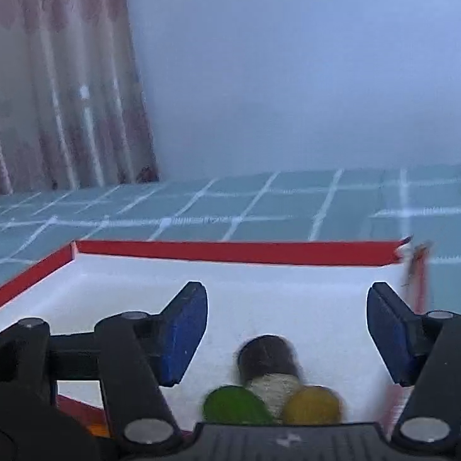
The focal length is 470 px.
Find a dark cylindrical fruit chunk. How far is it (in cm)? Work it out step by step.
Location: (262, 355)
Endpoints: (237, 362), (294, 355)
Size in pixels = √((294 − 237)² + (362 − 355)²) = 57 px
True size ≈ 3.0 cm
Depth = focal length × true size / size in pixels = 470 × 3.0 / 57 = 24.7 cm
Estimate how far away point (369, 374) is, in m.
0.248
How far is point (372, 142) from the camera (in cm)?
111.4
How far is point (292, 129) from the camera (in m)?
1.204
